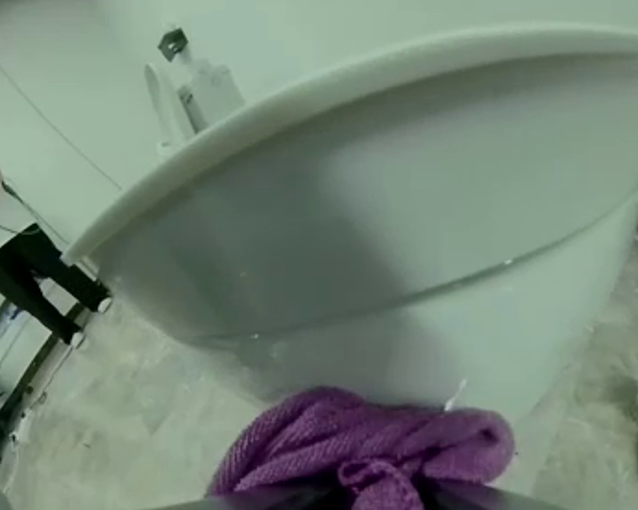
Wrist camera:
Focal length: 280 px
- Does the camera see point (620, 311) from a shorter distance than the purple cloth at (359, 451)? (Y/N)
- N.
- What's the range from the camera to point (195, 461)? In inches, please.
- 21.4 in.
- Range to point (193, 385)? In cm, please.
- Roughly 74.4 cm from the viewpoint.
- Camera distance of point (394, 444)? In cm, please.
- It's 8.1 cm away.
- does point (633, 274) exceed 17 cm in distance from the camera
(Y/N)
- Y.
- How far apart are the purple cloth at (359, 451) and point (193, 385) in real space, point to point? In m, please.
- They're about 0.820 m apart.
